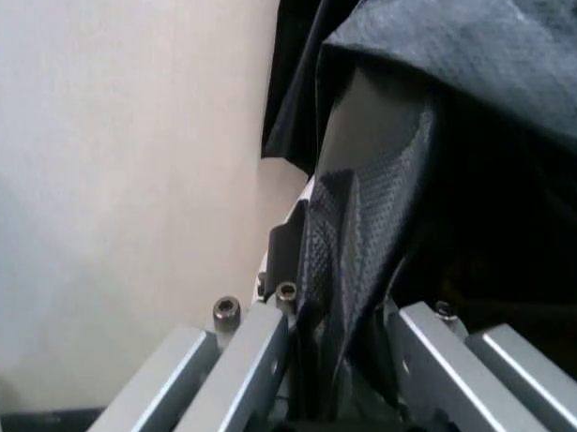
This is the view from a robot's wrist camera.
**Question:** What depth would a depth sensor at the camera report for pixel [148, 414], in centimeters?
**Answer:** about 6.0 cm

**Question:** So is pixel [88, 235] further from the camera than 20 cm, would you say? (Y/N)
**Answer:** Y

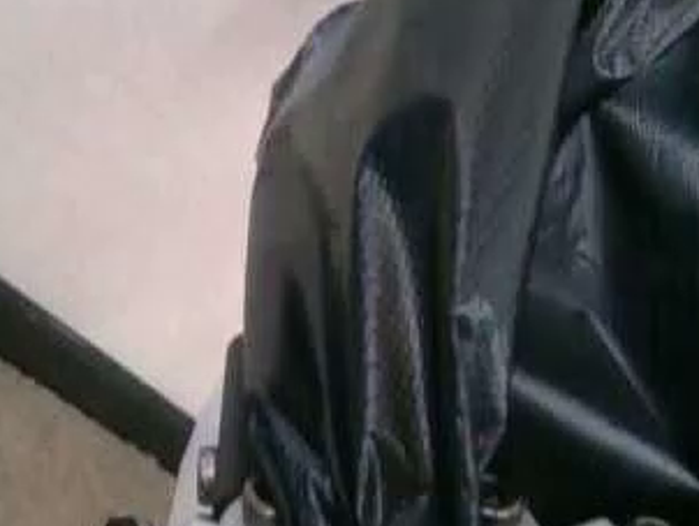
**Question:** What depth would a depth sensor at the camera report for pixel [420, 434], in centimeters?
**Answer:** about 8.7 cm

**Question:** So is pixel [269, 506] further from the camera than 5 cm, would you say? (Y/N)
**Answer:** Y

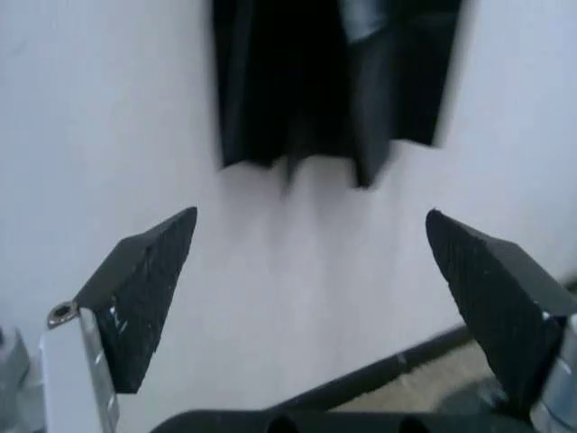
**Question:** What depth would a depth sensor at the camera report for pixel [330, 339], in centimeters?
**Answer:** about 53.4 cm

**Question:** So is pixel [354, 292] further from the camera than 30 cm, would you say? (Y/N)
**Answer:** Y

